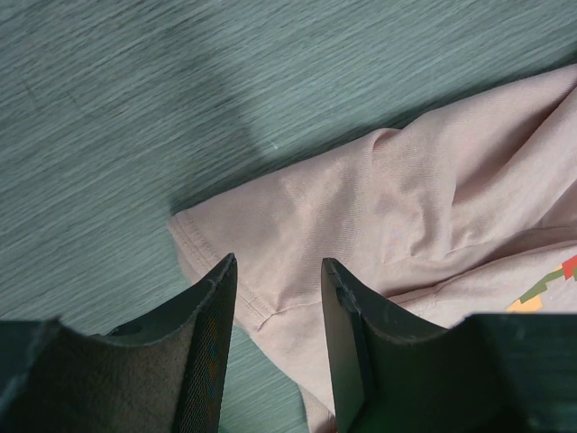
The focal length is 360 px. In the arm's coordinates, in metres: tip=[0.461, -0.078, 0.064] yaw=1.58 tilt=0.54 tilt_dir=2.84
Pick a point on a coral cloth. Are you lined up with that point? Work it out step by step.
Coral cloth: at (449, 211)
Going straight down, the gripper lands at: (272, 236)
Error right in the picture ≈ 0.095 m
Error up in the picture ≈ 0.008 m
Picture right, in the arm's axes = (cos(yaw), sin(yaw)) = (cos(1.58), sin(1.58)) = (-0.009, 1.000)
Picture up, in the arm's axes = (-sin(yaw), cos(yaw)) = (-1.000, -0.009)
Move = error right × picture right + error up × picture up = 0.095 × (-0.009, 1.000) + 0.008 × (-1.000, -0.009) = (-0.009, 0.095) m
Target = tip + move = (0.461, -0.078) + (-0.009, 0.095) = (0.452, 0.017) m
Length of the move = √((-0.009)² + 0.095²) = 0.095 m
Lined up (within 0.02 m)? 0.095 ≥ 0.02, so no
